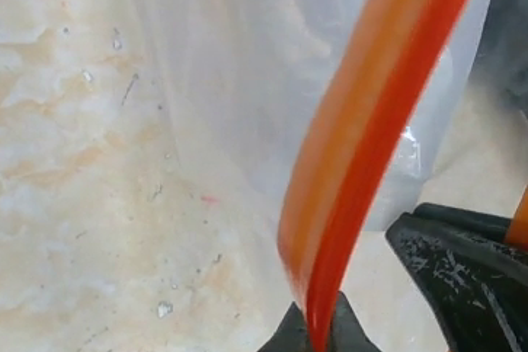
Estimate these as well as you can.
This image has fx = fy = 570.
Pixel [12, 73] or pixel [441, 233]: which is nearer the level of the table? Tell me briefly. The one that's lower is pixel [12, 73].
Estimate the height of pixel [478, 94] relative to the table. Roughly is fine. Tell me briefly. Pixel [478, 94] is 0 cm above the table.
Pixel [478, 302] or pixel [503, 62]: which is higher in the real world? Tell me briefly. Of pixel [478, 302] and pixel [503, 62], pixel [478, 302] is higher.
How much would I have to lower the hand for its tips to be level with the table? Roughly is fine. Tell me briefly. The fingertips are 18 cm off the table.
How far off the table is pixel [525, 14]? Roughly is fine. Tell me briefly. Pixel [525, 14] is 8 cm above the table.
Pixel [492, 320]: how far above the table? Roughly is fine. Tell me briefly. Measured up from the table, pixel [492, 320] is at 21 cm.
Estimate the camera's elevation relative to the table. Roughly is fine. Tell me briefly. The lens's height over the table is 30 cm.
